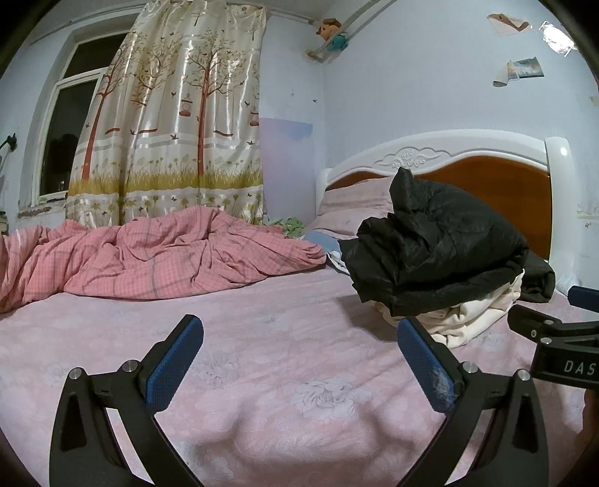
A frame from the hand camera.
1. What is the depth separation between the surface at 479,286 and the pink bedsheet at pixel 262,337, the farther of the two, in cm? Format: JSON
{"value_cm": 8.4}
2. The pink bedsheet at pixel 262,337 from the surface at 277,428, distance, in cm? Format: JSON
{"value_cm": 17.6}
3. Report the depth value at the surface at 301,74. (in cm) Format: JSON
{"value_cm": 137.3}
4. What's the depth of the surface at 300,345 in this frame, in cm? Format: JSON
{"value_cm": 31.5}
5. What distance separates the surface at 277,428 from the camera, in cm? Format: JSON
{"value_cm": 17.1}
